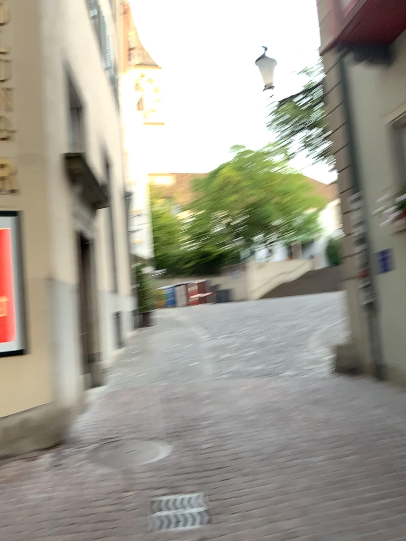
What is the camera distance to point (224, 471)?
3.73 meters

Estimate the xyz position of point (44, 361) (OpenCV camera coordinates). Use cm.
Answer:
(-166, 96, 473)

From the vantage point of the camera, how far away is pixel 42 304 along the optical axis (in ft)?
15.5

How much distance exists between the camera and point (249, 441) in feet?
14.0

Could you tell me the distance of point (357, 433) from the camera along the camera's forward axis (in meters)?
4.22

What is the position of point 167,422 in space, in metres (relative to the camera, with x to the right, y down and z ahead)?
(-0.40, 1.68, 4.95)

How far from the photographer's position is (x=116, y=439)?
4543 millimetres

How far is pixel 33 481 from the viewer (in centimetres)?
370

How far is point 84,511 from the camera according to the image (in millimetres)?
3189

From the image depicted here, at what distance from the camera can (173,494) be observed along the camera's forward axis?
3406 millimetres

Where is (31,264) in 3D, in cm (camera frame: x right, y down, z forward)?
(-178, -5, 471)

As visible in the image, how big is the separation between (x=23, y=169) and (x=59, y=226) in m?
0.70

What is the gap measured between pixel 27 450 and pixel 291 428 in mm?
2556

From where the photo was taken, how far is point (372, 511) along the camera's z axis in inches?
114
